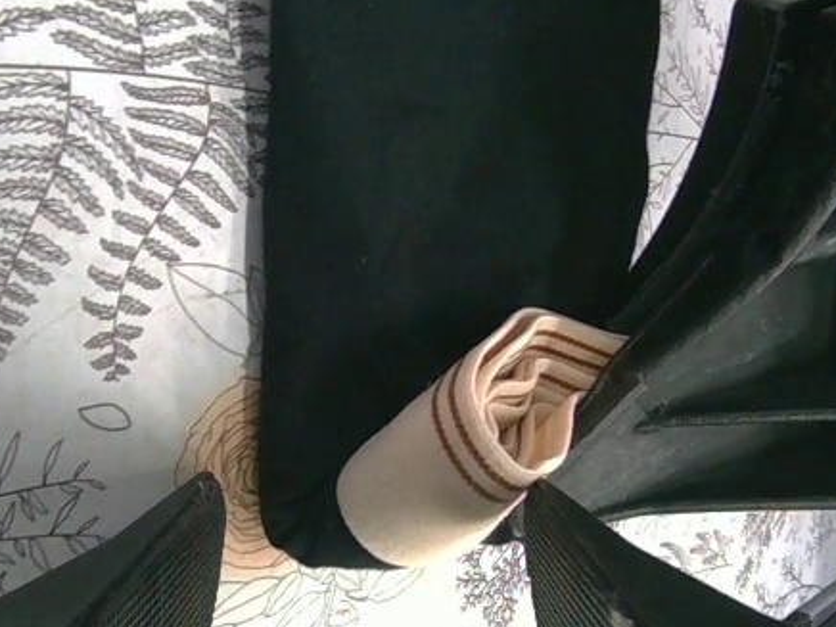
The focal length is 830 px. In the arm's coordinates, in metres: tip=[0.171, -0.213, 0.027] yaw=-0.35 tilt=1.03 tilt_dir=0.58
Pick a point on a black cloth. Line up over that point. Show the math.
Black cloth: at (464, 35)
Where the gripper would land: (354, 489)
Error right in the image ≈ 0.029 m
Error up in the image ≈ 0.087 m
Image right, in the arm's axes = (cos(yaw), sin(yaw)) = (cos(-0.35), sin(-0.35)) = (0.939, -0.343)
Image up, in the arm's axes = (-sin(yaw), cos(yaw)) = (0.343, 0.939)
Move = error right × image right + error up × image up = 0.029 × (0.939, -0.343) + 0.087 × (0.343, 0.939) = (0.057, 0.072) m
Goal = tip + move = (0.171, -0.213) + (0.057, 0.072) = (0.228, -0.141) m
Length of the move = √(0.057² + 0.072²) = 0.092 m
Lined up before moving (within 0.02 m)? 0.092 ≥ 0.02, so no
